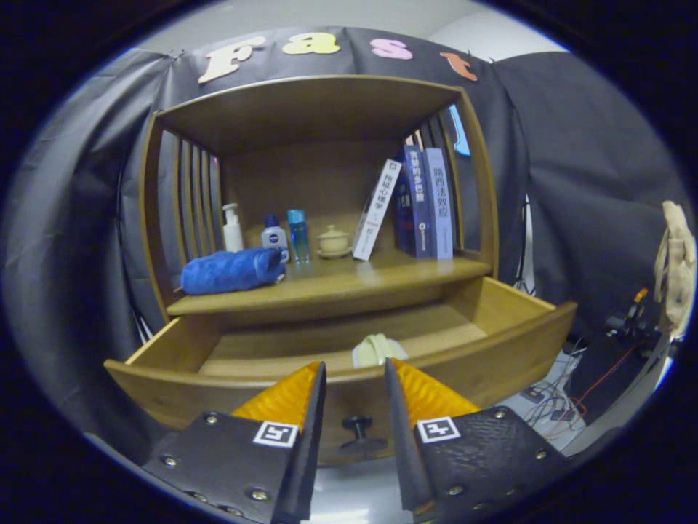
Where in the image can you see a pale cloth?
(376,350)

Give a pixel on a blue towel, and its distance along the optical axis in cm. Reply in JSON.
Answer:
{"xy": [233, 271], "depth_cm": 33.8}

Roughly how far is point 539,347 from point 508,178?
0.948 metres

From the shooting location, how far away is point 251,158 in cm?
56.8

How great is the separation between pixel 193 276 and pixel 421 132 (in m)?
0.599

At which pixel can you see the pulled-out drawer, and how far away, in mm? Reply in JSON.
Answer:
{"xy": [349, 378], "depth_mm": 149}

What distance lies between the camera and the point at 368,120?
0.455m

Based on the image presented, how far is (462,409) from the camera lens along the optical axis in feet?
0.235

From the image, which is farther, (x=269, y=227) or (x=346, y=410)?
(x=269, y=227)

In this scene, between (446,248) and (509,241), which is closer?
(446,248)

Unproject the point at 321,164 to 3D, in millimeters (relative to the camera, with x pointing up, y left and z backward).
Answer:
(308, 75, -601)

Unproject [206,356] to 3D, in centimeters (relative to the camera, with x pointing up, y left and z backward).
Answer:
(-18.3, 24.6, -32.5)

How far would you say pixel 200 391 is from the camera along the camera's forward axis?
144 mm

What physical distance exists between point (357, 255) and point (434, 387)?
16.06 inches

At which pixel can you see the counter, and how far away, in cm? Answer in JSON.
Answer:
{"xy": [349, 284], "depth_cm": 34.0}

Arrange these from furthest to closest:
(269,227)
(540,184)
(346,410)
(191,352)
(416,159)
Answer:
(540,184)
(269,227)
(416,159)
(191,352)
(346,410)

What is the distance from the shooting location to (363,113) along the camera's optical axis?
41.3 centimetres

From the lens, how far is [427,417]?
7.1 cm

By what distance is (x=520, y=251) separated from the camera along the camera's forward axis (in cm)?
91.9

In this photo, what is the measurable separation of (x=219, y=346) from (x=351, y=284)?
278 millimetres

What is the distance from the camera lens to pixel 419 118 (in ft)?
1.450
